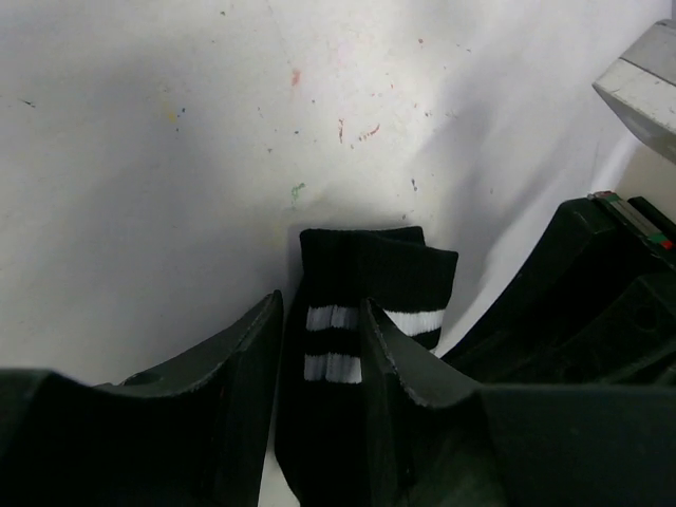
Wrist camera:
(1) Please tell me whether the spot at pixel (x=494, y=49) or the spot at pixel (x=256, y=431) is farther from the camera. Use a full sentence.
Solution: Of the pair the spot at pixel (x=494, y=49) and the spot at pixel (x=256, y=431), the one farther out is the spot at pixel (x=494, y=49).
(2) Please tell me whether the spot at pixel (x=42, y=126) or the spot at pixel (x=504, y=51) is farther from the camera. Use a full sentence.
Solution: Of the pair the spot at pixel (x=42, y=126) and the spot at pixel (x=504, y=51), the one farther out is the spot at pixel (x=504, y=51).
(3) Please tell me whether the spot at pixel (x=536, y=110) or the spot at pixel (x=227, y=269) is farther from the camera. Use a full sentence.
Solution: Of the pair the spot at pixel (x=536, y=110) and the spot at pixel (x=227, y=269), the one farther out is the spot at pixel (x=536, y=110).
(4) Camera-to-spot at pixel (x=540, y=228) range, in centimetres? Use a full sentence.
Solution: The z-distance from the camera to the spot at pixel (x=540, y=228) is 30.4 cm.
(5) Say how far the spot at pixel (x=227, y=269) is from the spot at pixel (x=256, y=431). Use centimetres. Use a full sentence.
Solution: distance from the spot at pixel (x=227, y=269) to the spot at pixel (x=256, y=431) is roughly 5.4 cm
